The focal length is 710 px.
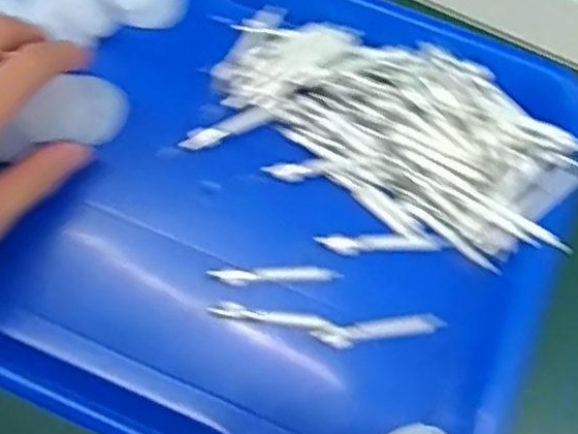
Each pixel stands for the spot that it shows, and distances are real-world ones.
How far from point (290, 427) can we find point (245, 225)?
0.320 ft

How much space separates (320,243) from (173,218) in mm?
74

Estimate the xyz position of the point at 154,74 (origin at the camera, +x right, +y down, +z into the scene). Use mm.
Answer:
(-72, -76, 374)

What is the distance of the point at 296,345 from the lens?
0.341 metres

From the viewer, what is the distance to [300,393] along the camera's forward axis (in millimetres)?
335

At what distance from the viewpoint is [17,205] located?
1.047 feet

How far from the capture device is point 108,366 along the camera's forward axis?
0.337 meters

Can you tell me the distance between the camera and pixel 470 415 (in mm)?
319

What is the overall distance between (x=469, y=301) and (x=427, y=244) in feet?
0.107

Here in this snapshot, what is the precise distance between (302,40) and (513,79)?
0.356 feet

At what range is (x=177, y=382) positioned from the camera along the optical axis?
1.110 feet

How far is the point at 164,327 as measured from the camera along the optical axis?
341mm

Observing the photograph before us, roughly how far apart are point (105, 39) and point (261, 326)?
172 mm

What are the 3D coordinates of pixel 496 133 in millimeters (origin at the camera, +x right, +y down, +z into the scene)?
(99, -40, 342)

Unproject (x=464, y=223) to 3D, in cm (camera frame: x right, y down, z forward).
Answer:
(8.3, 0.3, 34.1)

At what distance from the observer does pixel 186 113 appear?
0.366 m

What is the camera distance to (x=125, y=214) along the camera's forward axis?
0.350 meters

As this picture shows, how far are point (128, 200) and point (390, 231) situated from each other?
0.432ft
